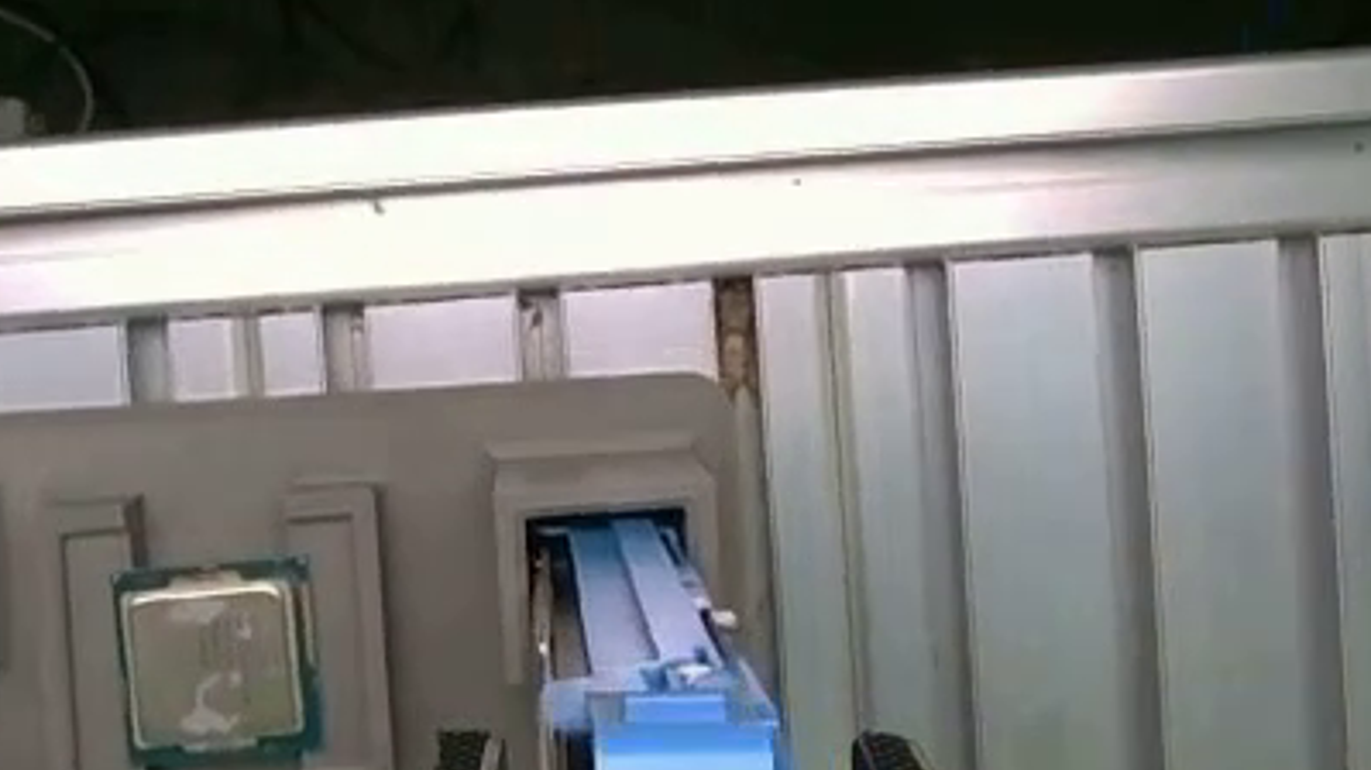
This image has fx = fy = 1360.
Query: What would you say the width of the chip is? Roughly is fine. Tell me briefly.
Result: The chip: about 3 cm.
